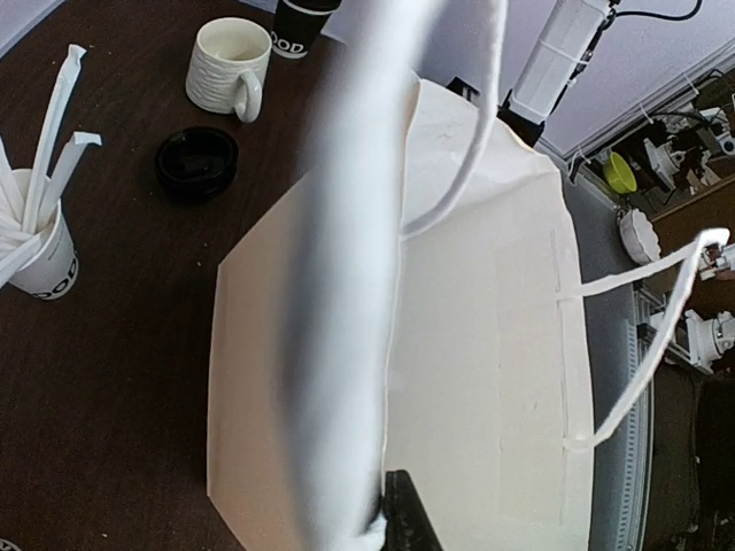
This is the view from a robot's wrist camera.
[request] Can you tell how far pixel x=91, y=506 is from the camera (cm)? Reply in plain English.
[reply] About 24.0 centimeters.
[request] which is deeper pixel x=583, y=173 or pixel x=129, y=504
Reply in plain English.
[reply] Pixel x=583, y=173 sits farther back.
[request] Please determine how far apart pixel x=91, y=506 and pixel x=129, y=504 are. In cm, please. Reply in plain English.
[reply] About 3.8 centimeters, straight-line.
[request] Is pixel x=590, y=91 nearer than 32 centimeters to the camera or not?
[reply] nope
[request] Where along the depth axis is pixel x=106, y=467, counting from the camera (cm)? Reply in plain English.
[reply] Pixel x=106, y=467 sits about 26.0 centimeters away.
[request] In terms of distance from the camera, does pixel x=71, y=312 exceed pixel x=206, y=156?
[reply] nope
